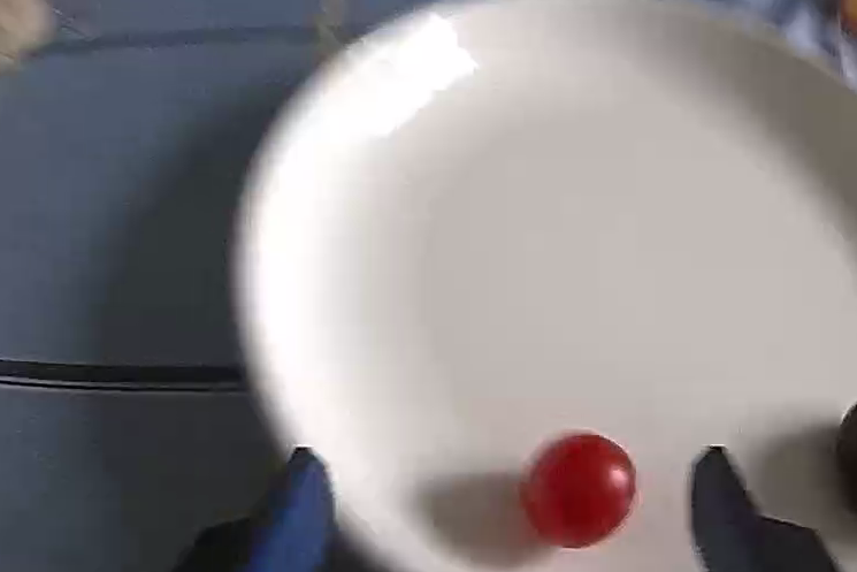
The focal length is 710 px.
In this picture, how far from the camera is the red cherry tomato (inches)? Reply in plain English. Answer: In this image, the depth of the red cherry tomato is roughly 6.0 inches.
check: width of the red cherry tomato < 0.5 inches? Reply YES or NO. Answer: NO
